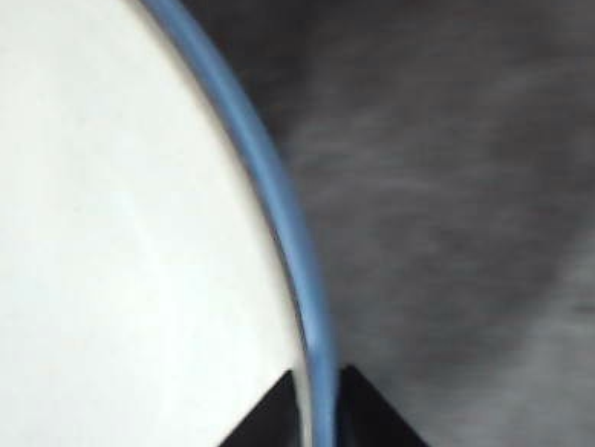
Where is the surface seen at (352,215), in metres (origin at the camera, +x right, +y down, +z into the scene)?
(0.015, -0.002, 0.189)

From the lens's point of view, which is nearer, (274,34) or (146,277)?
(146,277)

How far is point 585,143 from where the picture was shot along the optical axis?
0.162m

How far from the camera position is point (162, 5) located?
0.108 metres

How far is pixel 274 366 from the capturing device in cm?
14.0

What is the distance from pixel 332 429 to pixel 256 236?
0.037 meters

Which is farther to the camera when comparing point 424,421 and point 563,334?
point 424,421

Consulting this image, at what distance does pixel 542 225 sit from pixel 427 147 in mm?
35

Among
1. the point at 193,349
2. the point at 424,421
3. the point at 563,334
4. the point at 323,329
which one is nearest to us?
the point at 323,329

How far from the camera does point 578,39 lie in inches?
6.22

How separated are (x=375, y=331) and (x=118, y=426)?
0.073 m

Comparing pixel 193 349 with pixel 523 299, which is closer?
pixel 193 349

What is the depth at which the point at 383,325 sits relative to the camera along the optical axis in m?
0.194

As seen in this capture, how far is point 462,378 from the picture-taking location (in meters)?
0.188

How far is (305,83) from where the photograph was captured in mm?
186

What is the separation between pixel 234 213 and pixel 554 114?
0.273ft

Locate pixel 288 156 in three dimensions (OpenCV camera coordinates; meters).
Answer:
(-0.003, -0.019, 0.193)

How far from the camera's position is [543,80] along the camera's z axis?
16.3 centimetres

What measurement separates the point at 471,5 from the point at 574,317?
8.2 cm

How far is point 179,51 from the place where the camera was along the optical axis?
108 mm

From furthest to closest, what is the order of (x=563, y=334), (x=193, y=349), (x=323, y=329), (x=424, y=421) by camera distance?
(x=424, y=421), (x=563, y=334), (x=193, y=349), (x=323, y=329)

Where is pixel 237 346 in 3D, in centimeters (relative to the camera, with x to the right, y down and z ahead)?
(-1.2, 2.6, 14.4)

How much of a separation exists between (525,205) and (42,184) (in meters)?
0.114
